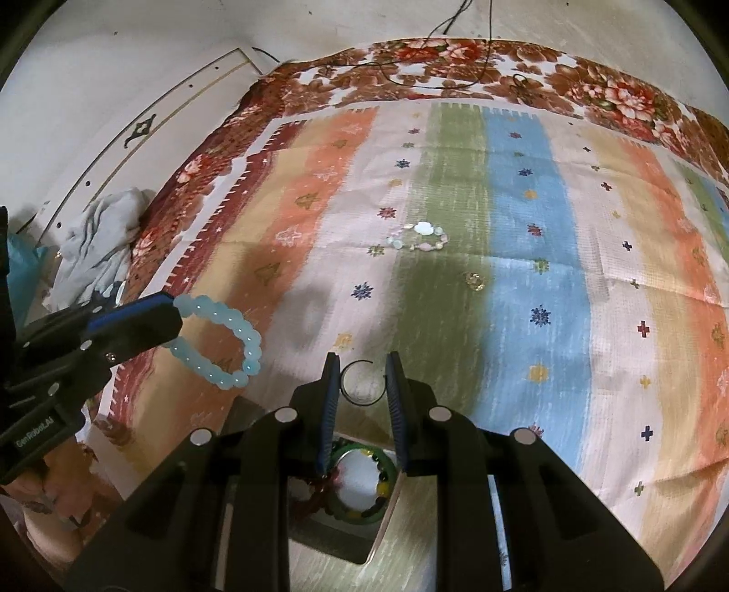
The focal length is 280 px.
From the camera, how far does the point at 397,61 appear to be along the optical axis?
0.627 m

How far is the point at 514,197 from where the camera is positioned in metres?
0.318

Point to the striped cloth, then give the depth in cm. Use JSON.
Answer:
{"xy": [524, 273], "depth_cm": 26.5}

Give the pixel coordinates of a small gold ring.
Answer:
[474,280]

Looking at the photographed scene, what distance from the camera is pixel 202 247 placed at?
1.392ft

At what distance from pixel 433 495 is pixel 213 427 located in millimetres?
232

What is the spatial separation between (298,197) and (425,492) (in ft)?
1.391

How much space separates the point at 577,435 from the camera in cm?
17.1

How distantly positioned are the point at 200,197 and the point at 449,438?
64.3 cm

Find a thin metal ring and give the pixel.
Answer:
(362, 383)

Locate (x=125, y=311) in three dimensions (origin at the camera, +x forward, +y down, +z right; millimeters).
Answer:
(92, 8, -108)

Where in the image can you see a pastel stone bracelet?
[417, 237]

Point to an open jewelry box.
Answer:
(337,542)

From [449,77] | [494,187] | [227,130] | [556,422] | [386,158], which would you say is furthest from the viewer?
[227,130]

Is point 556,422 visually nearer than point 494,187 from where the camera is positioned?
Yes

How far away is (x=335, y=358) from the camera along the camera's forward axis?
122mm

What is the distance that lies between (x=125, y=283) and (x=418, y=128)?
2.164 ft

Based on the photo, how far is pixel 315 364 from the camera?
272 mm

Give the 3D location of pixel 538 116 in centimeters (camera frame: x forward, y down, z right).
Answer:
(40.5, -36.7, 36.0)

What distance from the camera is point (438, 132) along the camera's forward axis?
0.428 meters

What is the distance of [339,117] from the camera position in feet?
1.779

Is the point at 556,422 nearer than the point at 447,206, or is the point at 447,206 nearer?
the point at 556,422

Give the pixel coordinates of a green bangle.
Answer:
(360,487)
